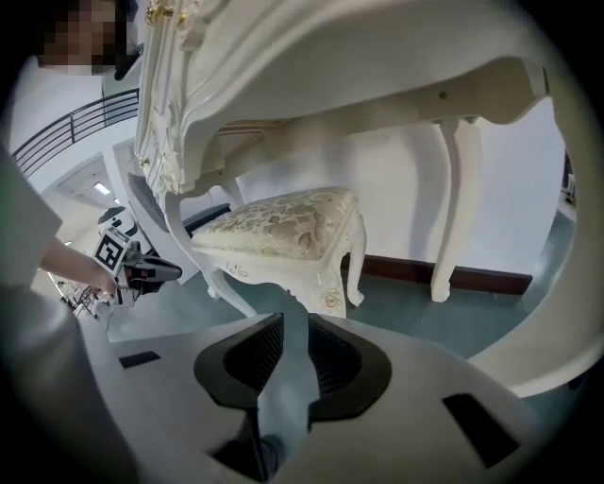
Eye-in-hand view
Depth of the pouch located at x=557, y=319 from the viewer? I don't see any pouch in this image.
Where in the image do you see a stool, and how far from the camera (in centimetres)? x=283, y=222, 18.2 centimetres
